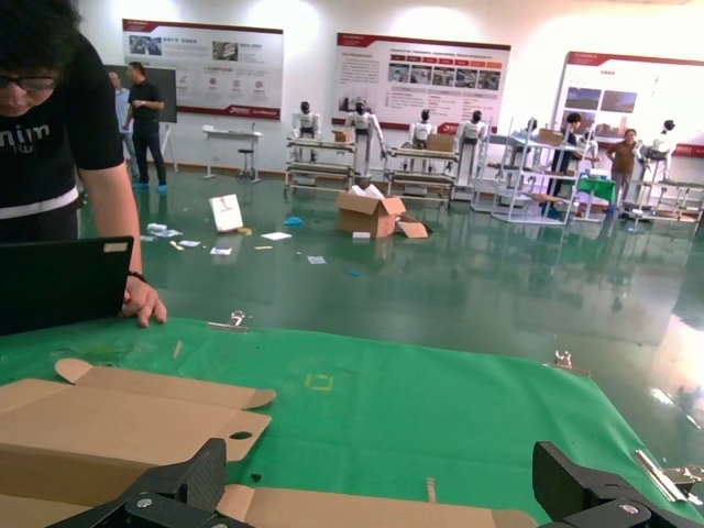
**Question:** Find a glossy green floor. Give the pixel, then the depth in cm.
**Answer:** (441,276), 328cm

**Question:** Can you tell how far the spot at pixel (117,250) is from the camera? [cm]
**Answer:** 68cm

